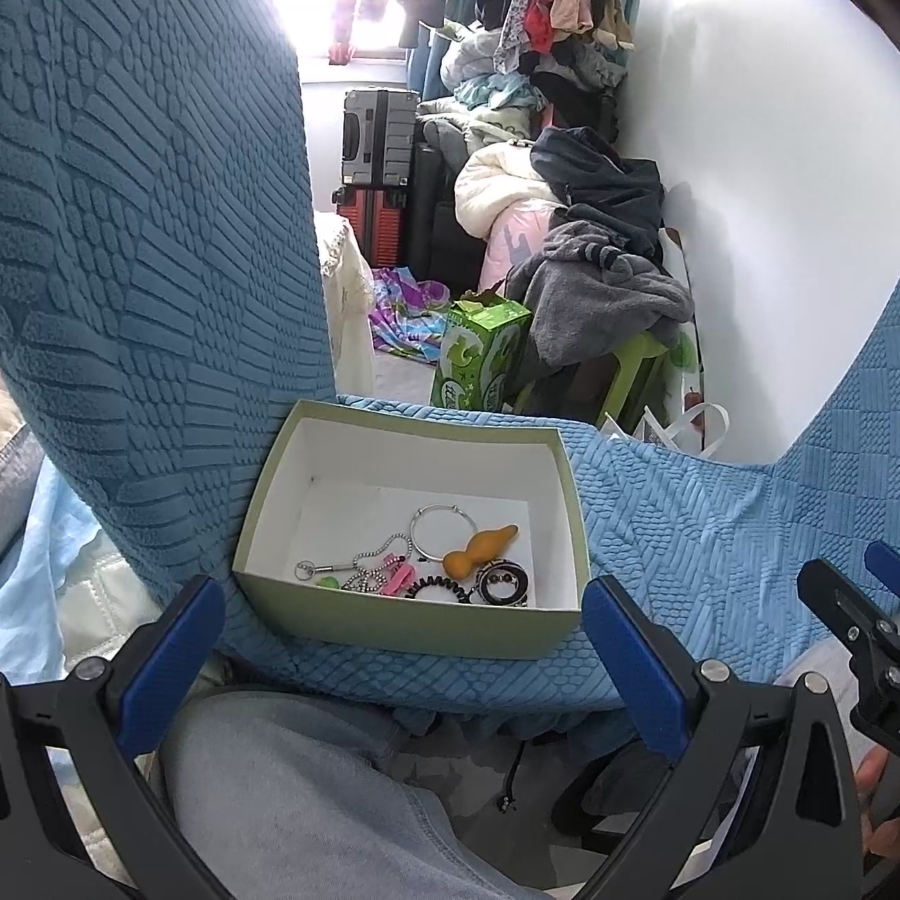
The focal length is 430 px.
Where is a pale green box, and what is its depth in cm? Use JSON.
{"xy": [340, 466], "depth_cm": 42.8}
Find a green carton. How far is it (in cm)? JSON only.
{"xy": [486, 326], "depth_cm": 82.9}
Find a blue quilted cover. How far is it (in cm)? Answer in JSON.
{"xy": [121, 198], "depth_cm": 12.6}
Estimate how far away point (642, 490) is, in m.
0.46
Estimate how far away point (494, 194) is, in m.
1.02
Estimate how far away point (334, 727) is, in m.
0.26
